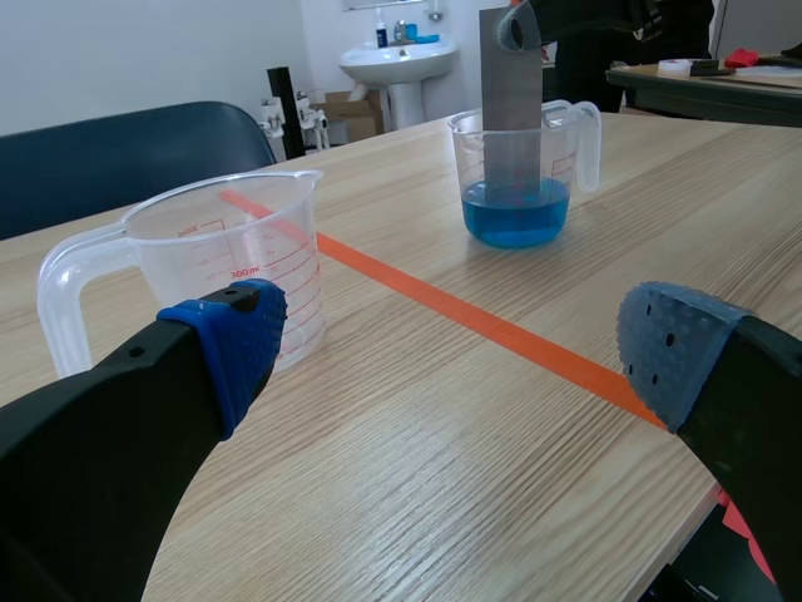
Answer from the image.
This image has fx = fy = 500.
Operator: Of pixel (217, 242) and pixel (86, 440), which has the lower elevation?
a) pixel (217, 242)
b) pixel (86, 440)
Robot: a
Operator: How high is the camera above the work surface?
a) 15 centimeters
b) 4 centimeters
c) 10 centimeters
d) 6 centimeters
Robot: a
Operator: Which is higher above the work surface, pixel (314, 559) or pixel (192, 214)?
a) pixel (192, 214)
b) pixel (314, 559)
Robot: a
